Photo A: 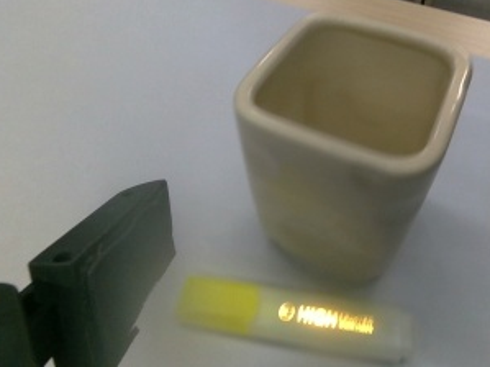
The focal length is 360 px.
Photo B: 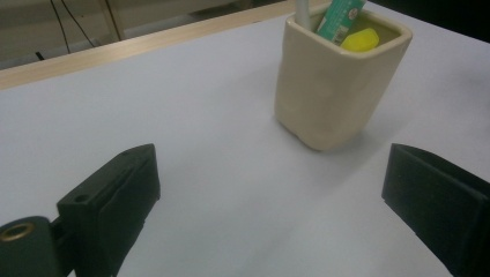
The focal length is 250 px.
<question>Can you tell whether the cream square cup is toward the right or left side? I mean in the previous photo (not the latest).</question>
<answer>Right.</answer>
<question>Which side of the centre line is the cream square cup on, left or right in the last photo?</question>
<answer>Right.</answer>
